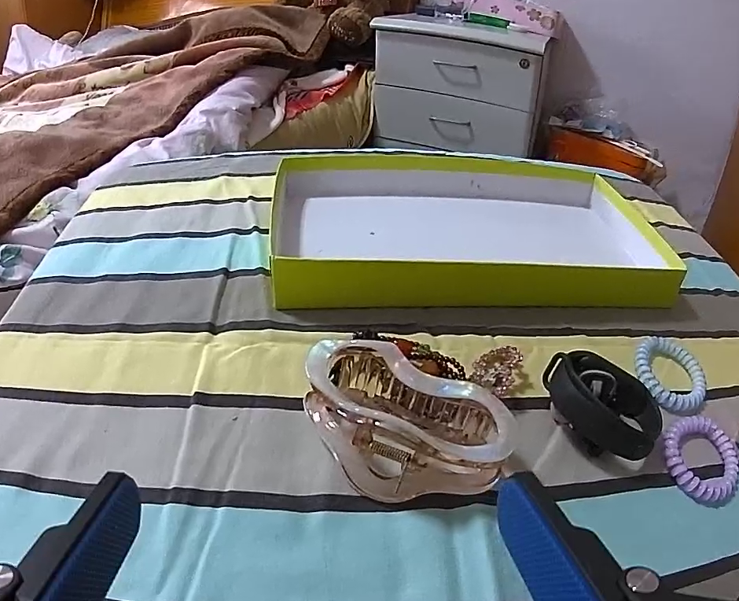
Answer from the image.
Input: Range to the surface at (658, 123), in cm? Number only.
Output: 124.0
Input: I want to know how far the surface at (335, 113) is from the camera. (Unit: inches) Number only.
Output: 41.2
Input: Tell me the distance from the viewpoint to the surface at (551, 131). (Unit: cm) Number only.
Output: 122.7
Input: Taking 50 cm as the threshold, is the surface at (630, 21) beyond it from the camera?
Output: yes
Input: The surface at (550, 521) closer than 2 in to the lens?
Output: no
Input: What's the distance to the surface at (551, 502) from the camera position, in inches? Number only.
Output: 3.8
